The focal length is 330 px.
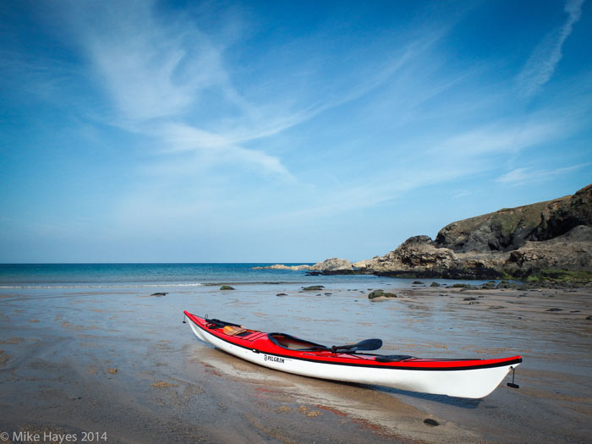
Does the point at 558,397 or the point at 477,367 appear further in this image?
the point at 558,397

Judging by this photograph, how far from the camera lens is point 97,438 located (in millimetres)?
4172

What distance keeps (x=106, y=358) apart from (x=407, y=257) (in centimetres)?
6412

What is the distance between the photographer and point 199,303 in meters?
19.9

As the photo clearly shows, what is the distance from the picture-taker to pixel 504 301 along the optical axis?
19.3 m

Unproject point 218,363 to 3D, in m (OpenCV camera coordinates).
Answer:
(-1.81, 3.31, 7.70)

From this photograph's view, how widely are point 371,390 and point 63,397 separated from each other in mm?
5254

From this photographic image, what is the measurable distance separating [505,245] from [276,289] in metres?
56.2

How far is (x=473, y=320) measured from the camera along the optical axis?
43.9ft

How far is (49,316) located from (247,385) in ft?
38.7

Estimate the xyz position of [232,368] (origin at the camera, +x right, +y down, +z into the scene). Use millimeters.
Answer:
(-1425, 3265, 7328)

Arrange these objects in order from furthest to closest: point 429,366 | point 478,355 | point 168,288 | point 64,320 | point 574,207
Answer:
point 574,207, point 168,288, point 64,320, point 478,355, point 429,366

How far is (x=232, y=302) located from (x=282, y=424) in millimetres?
16610

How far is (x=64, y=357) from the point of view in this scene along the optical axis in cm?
780

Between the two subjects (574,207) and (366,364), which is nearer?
(366,364)

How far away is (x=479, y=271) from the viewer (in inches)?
1891

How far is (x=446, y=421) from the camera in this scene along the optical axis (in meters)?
4.71

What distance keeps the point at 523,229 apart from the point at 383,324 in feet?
215

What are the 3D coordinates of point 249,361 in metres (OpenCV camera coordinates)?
(-1.06, 3.20, 7.52)

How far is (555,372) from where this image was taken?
261 inches

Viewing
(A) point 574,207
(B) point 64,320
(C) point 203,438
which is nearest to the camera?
(C) point 203,438

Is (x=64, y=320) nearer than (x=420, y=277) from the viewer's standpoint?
Yes

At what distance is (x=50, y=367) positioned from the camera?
703cm
